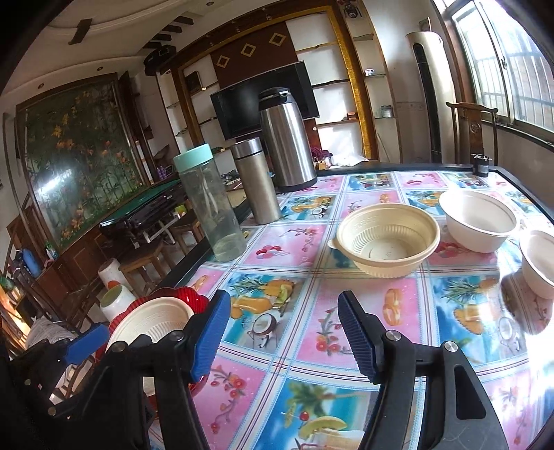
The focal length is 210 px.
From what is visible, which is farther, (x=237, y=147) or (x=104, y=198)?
(x=104, y=198)

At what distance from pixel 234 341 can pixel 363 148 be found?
241.9cm

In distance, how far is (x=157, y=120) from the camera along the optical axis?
272.5 cm

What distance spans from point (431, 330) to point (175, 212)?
219.5cm

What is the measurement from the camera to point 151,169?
114.92 inches

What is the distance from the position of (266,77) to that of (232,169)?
4.559ft

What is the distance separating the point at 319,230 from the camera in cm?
39.4

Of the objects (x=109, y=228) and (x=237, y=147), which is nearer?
(x=237, y=147)

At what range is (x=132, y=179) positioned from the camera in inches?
102.70

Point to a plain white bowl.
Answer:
(477, 221)

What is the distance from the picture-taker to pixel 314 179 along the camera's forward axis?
2.051 ft

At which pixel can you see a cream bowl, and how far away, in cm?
[384,238], 31.1 cm

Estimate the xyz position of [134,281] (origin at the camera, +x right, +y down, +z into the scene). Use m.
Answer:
(-1.106, 0.324, 1.283)

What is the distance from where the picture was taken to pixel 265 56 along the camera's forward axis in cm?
180.0

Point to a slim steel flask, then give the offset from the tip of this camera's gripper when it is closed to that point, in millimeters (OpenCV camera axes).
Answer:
(256,180), offset (-56, -157, 301)

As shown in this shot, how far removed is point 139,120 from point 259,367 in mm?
3952

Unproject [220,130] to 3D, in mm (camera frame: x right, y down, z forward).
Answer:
(-844, -1470, 2548)

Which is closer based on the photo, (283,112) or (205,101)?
(283,112)

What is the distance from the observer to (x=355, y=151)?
2.226m

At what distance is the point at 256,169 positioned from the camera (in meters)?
0.419

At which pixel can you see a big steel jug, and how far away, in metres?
(287, 138), 0.548 metres

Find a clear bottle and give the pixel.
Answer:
(211,204)
